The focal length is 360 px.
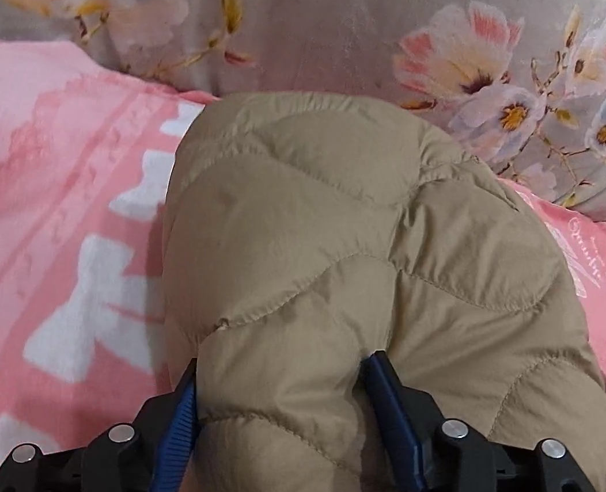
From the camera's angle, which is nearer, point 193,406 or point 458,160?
point 193,406

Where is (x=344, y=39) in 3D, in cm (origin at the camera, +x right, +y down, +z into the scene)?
(5.6, -26.7, 40.1)

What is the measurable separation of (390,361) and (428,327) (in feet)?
0.069

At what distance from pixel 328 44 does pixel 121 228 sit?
0.343m

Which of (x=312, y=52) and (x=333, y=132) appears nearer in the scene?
(x=333, y=132)

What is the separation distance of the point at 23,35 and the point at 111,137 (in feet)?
0.894

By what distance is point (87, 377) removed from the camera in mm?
154

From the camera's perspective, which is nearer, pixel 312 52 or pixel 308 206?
pixel 308 206

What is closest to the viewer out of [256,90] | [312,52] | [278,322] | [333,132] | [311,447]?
[311,447]

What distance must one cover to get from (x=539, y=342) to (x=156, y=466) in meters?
0.142

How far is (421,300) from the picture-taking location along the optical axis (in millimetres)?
126

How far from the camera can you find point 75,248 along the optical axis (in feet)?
0.715

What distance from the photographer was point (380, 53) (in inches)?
16.20

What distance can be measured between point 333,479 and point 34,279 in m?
0.221

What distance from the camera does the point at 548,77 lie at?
0.446 meters

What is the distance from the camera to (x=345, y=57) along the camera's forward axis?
0.422 meters

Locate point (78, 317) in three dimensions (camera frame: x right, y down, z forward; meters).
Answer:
(-0.134, 0.041, 0.178)

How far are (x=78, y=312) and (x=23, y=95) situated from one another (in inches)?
9.85

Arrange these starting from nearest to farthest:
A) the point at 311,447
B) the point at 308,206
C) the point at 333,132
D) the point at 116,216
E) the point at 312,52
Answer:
the point at 311,447, the point at 308,206, the point at 333,132, the point at 116,216, the point at 312,52

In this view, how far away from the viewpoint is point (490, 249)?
0.476 feet

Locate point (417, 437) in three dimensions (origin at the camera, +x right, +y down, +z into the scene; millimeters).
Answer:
(27, 43, 70)

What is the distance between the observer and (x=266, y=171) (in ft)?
0.507

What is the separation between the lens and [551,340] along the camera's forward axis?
0.119 meters
